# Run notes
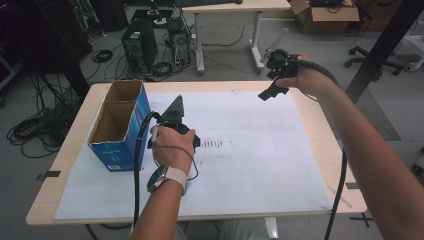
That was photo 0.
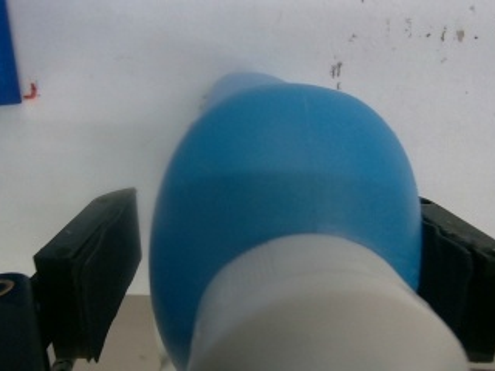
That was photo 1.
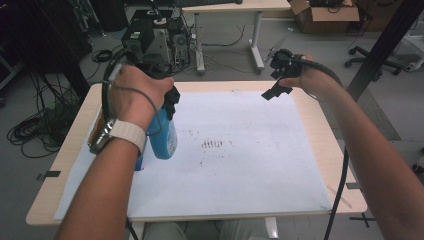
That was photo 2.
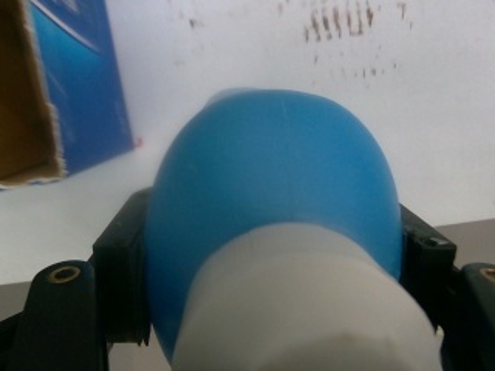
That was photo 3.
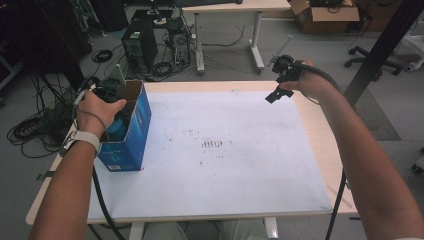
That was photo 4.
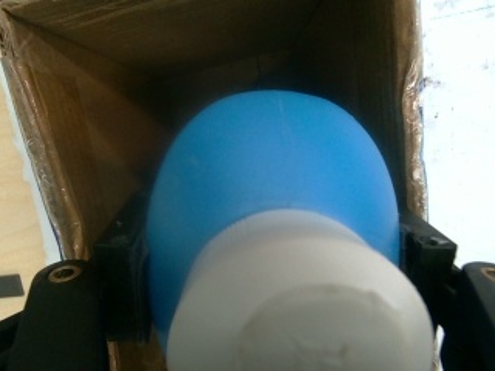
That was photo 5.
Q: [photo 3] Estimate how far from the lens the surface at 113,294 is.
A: The camera is 0.074m from the surface at 113,294.
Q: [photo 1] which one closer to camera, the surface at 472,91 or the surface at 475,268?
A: I'd say the surface at 475,268.
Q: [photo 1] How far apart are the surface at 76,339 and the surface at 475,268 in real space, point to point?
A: Around 0.084m, point to point.
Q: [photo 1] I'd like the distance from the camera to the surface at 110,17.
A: Roughly 0.190m.
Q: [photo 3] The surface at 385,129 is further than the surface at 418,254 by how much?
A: 0.297m, approximately.
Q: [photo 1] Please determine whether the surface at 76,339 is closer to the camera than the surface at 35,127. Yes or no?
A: yes
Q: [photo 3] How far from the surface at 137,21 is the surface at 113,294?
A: roughly 0.336m
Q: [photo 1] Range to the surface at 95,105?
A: Close to 0.204m.
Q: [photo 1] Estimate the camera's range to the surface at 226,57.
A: About 0.202m.
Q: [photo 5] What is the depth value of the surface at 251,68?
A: Looks like 0.236m.
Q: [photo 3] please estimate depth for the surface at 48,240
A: 0.381m.
